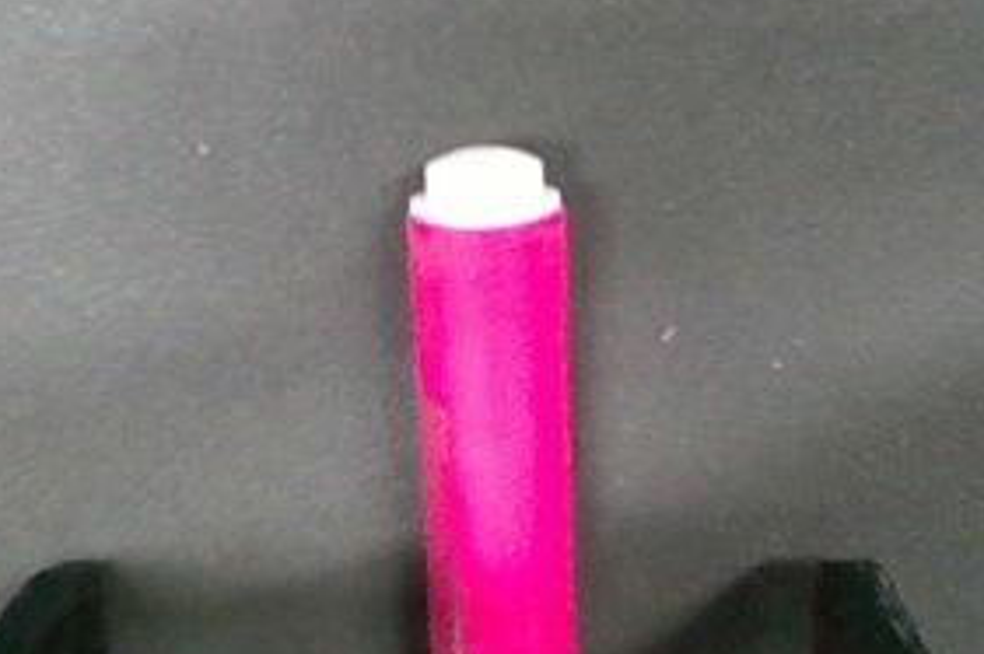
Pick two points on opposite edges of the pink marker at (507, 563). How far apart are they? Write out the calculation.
Real size ~ 1.6 cm
Edge pixels: (423, 566), (574, 561)
Size in the image = sqrt((574 - 423)**2 + (566 - 561)**2) = 151 px
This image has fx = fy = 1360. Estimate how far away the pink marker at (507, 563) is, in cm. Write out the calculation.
Depth = focal length * real size / size in the image = 1360 * 1.6 / 151 = 14.4 cm
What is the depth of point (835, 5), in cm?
14.0
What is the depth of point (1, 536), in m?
0.145
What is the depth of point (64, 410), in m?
0.143
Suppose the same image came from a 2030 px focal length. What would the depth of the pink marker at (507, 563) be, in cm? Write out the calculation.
Depth = focal length * real size / size in the image = 2030 * 1.6 / 151 = 21.5 cm
